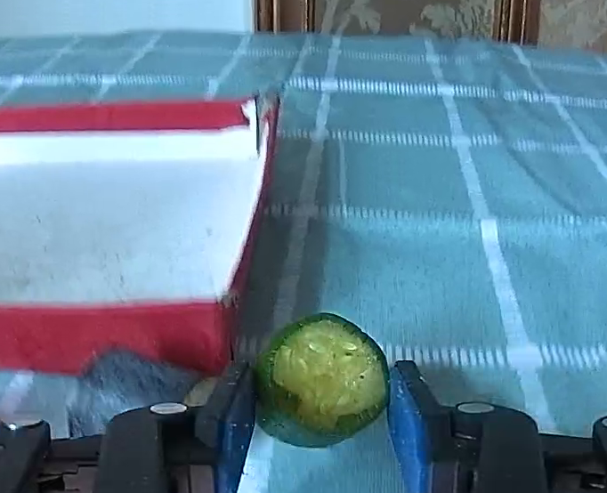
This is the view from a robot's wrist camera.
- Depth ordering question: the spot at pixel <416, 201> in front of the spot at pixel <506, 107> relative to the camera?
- yes
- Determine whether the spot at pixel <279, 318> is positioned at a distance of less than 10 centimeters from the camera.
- no
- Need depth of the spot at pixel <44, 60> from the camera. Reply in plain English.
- 58.6 centimeters.
